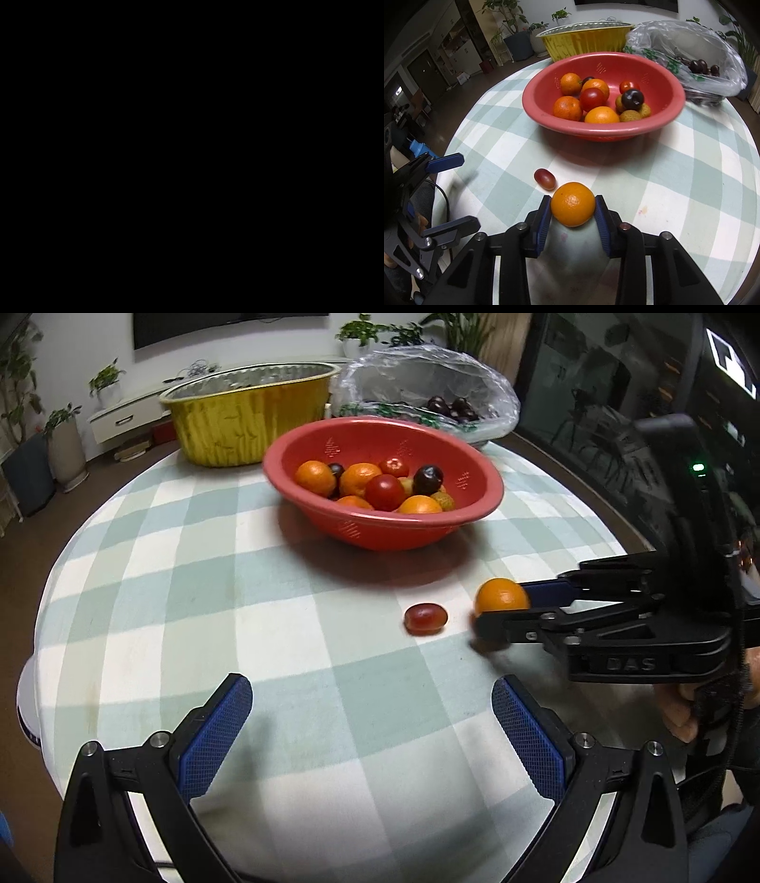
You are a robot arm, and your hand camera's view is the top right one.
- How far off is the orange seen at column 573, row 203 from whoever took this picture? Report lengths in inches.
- Somewhere near 4.1 inches.
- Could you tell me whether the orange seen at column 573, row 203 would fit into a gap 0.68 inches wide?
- No
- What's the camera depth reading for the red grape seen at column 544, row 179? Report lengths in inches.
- The camera is 5.5 inches from the red grape seen at column 544, row 179.
